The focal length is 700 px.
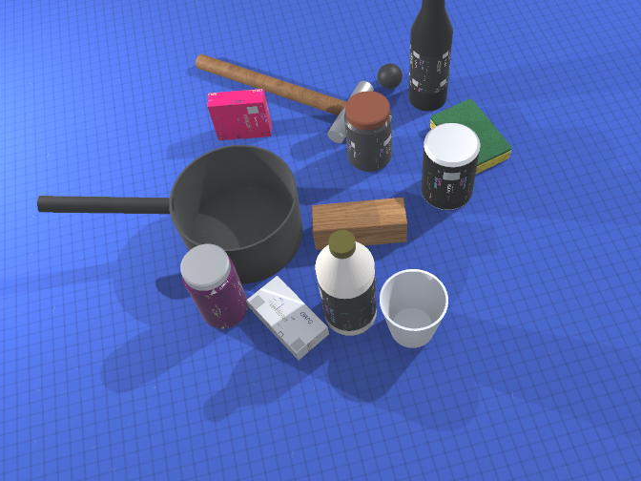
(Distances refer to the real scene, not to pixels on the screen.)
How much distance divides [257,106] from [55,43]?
1.493 feet

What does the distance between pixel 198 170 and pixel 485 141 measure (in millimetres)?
417

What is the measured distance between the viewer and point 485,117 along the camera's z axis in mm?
1046

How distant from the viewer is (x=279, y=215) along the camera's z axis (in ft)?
3.333

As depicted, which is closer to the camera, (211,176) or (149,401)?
(149,401)

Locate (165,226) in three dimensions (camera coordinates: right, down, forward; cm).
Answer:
(-22.6, -2.0, 102.8)

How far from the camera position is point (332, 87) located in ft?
3.739

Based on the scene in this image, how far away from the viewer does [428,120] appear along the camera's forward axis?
3.565 ft

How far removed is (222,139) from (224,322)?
1.065ft

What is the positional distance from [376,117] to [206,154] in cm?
23.8

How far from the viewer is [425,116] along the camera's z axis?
1.091 m

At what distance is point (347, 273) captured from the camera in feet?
2.607

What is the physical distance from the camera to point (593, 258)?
0.940m

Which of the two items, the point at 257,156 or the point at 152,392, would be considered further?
the point at 257,156

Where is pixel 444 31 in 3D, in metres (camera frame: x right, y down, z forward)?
(0.173, -0.290, 0.971)

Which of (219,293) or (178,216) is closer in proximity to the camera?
(219,293)

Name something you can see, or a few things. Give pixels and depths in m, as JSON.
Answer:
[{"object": "jar", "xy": [214, 285], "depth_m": 0.835}, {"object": "can", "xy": [449, 165], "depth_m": 0.908}, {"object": "block", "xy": [361, 221], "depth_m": 0.943}, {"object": "box", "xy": [239, 115], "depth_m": 1.052}]

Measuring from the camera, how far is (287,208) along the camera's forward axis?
102.1 centimetres
